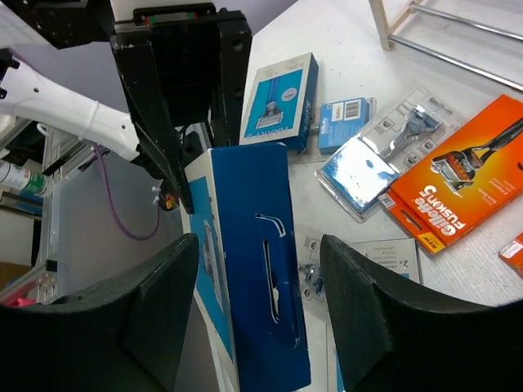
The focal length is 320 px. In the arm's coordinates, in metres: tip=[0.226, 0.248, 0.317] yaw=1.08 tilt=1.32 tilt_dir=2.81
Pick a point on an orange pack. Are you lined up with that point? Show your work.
Orange pack: pixel (462, 182)
Going straight down, the gripper lands at: (253, 235)
Gap right in the picture ≈ 0.109 m
Gap up in the picture ≈ 0.122 m
Picture right, in the arm's axes = (cos(yaw), sin(yaw)) = (cos(1.08), sin(1.08)) = (0.471, 0.882)
Picture up, in the arm's axes = (-sin(yaw), cos(yaw)) = (-0.882, 0.471)
Move = gap right × picture right + gap up × picture up = 0.109 × (0.471, 0.882) + 0.122 × (-0.882, 0.471) = (-0.056, 0.154) m
Target = tip + move = (0.226, 0.248) + (-0.056, 0.154) = (0.170, 0.402) m
Distance to move = √((-0.056)² + 0.154²) = 0.164 m
Lined up (within 0.02 m)? 0.164 ≥ 0.02, so no
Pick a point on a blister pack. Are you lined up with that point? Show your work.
Blister pack: pixel (383, 154)
Going straight down, the gripper lands at: (253, 235)
Gap right in the picture ≈ 0.028 m
Gap up in the picture ≈ 0.186 m
Picture right, in the arm's axes = (cos(yaw), sin(yaw)) = (cos(1.08), sin(1.08)) = (0.471, 0.882)
Picture up, in the arm's axes = (-sin(yaw), cos(yaw)) = (-0.882, 0.471)
Move = gap right × picture right + gap up × picture up = 0.028 × (0.471, 0.882) + 0.186 × (-0.882, 0.471) = (-0.151, 0.112) m
Target = tip + move = (0.226, 0.248) + (-0.151, 0.112) = (0.075, 0.360) m
Distance to move = √((-0.151)² + 0.112²) = 0.188 m
Lined up (within 0.02 m)? 0.188 ≥ 0.02, so no
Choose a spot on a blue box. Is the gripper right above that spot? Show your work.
Blue box: pixel (282, 100)
Going straight down, the gripper lands at: (253, 235)
Gap right in the picture ≈ -0.111 m, after correcting for the viewing angle (in raw pixels, the point is right of the landing spot)
Gap up in the picture ≈ 0.316 m
Picture right, in the arm's axes = (cos(yaw), sin(yaw)) = (cos(1.08), sin(1.08)) = (0.471, 0.882)
Picture up, in the arm's axes = (-sin(yaw), cos(yaw)) = (-0.882, 0.471)
Move = gap right × picture right + gap up × picture up = -0.111 × (0.471, 0.882) + 0.316 × (-0.882, 0.471) = (-0.331, 0.051) m
Target = tip + move = (0.226, 0.248) + (-0.331, 0.051) = (-0.105, 0.299) m
Distance to move = √((-0.331)² + 0.051²) = 0.335 m
Lined up (within 0.02 m)? 0.335 ≥ 0.02, so no
